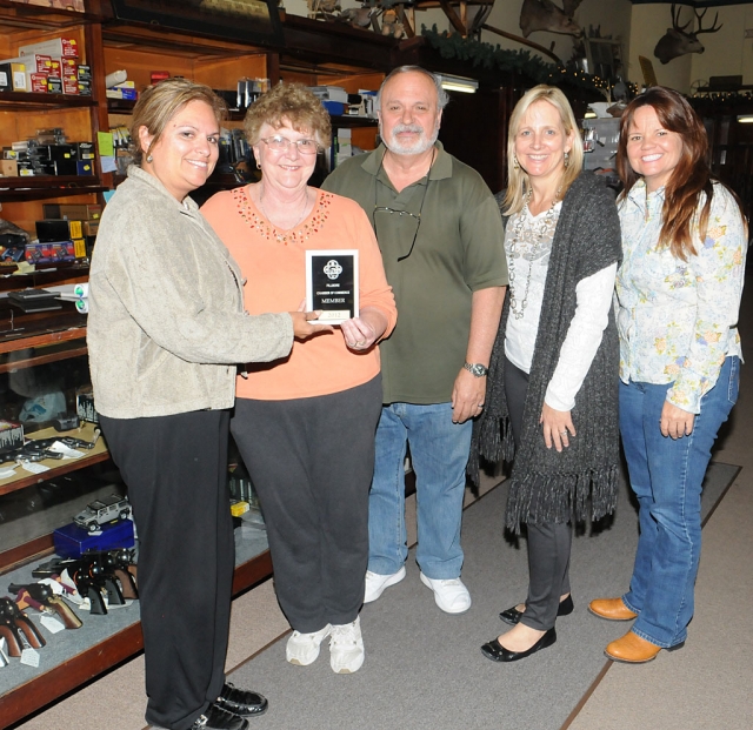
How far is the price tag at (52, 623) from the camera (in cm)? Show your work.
Opposite edges: (41, 614), (61, 631)
Physical size ~ 7.9 cm
Apparent size = sqrt((61 - 41)**2 + (631 - 614)**2) = 26 px
Focal length ~ 750 px
Depth = focal length * physical size / apparent size = 750 * 7.9 / 26 = 227.9 cm
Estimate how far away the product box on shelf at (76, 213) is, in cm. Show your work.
Opposite edges: (43, 211), (101, 212)
Physical size ~ 29.1 cm
Apparent size = sqrt((101 - 43)**2 + (212 - 211)**2) = 58 px
Depth = focal length * physical size / apparent size = 750 * 29.1 / 58 = 376.3 cm
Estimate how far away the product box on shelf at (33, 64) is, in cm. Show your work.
Opposite edges: (19, 59), (51, 58)
Physical size ~ 13.9 cm
Apparent size = sqrt((51 - 19)**2 + (59 - 58)**2) = 32 px
Depth = focal length * physical size / apparent size = 750 * 13.9 / 32 = 325.8 cm
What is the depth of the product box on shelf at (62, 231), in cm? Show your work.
Opposite edges: (36, 231), (83, 228)
Physical size ~ 22.9 cm
Apparent size = sqrt((83 - 36)**2 + (231 - 228)**2) = 47 px
Depth = focal length * physical size / apparent size = 750 * 22.9 / 47 = 365.4 cm
